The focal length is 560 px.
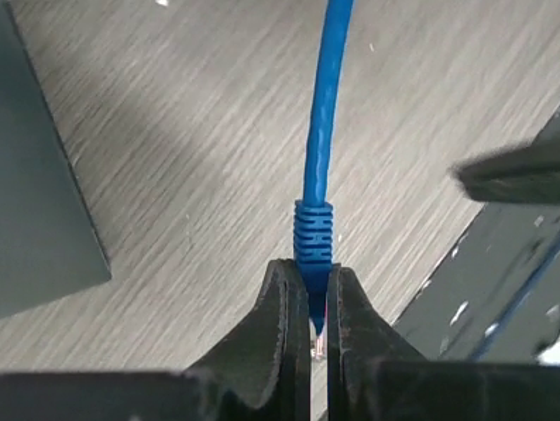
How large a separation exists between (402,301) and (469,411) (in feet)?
0.892

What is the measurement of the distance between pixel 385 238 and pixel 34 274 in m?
0.162

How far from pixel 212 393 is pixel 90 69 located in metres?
0.217

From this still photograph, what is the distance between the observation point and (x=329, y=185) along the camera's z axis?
0.268 meters

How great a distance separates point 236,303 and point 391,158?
0.104 meters

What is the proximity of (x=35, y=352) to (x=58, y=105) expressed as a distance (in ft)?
0.345

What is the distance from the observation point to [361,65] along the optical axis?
26.0cm

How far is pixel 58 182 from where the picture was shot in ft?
0.691

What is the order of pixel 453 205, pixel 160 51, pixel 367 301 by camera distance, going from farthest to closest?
pixel 453 205
pixel 160 51
pixel 367 301

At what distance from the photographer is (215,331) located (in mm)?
267

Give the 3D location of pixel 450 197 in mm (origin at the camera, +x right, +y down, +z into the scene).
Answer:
(92, -7, 290)

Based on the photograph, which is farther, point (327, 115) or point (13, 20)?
point (13, 20)

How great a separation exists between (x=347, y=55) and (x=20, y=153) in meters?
0.144

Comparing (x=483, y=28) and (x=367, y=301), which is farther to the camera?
(x=483, y=28)

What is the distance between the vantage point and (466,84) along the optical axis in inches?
10.95

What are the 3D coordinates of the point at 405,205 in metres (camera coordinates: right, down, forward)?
(0.065, -0.003, 0.283)

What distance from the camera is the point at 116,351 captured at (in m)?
0.255

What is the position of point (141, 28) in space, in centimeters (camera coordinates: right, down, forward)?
(-5.6, -7.4, 23.0)

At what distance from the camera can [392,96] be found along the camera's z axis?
0.879 ft

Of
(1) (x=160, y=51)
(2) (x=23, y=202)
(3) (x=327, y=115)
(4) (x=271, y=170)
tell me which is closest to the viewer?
(3) (x=327, y=115)

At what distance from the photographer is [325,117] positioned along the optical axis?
0.135 meters

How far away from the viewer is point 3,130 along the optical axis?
202 millimetres

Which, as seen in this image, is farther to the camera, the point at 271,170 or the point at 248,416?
the point at 271,170
